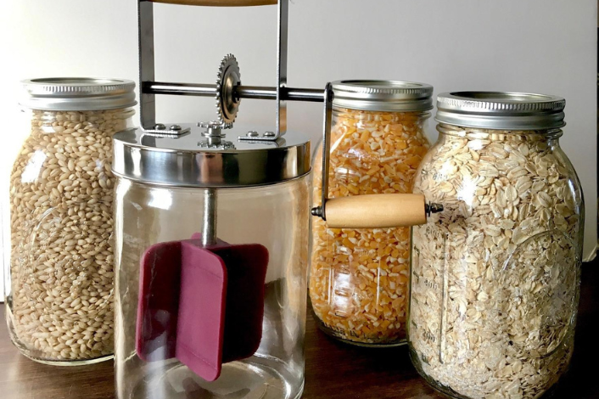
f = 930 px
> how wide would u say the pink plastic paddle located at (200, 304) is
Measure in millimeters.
About 106mm, judging by the image.
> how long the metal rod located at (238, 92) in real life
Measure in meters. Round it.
It comes to about 0.14m.
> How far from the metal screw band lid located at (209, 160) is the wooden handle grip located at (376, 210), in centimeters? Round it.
It comes to 13cm.
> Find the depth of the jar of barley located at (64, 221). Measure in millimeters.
It's about 709mm away.
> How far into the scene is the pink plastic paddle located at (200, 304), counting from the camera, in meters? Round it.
The pink plastic paddle located at (200, 304) sits about 0.66m away.
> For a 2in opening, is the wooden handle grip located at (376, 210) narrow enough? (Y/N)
Y
